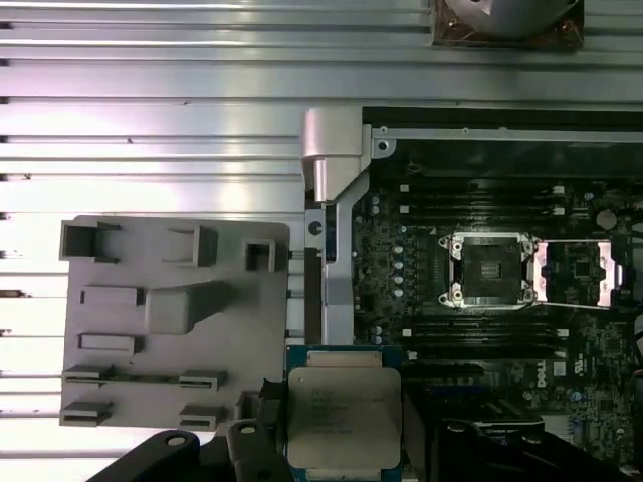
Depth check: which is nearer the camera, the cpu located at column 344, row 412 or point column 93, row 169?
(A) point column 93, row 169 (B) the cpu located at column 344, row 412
B
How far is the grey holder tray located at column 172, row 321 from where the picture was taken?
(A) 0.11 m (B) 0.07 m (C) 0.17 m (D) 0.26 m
D
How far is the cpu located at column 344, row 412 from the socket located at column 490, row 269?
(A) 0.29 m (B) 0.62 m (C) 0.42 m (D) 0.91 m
A
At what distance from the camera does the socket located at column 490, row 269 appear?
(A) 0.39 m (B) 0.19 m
A
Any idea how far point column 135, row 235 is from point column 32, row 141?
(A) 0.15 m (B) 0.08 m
A
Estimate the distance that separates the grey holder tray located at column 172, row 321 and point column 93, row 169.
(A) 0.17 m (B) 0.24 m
B
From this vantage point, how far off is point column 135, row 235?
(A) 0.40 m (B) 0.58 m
A
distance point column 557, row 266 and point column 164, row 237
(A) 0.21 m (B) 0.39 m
B
